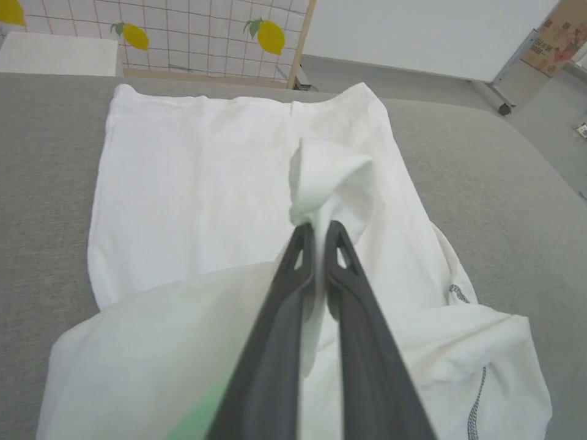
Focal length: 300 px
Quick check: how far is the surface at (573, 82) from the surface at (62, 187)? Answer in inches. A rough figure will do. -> 132 inches.
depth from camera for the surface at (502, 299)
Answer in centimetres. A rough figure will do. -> 31 centimetres.
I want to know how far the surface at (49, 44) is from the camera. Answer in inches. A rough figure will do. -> 26 inches.
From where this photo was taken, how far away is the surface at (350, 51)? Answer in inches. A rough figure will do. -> 44 inches.
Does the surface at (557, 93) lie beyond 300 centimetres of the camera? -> No.
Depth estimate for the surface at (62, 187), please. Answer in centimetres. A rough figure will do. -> 25 centimetres.
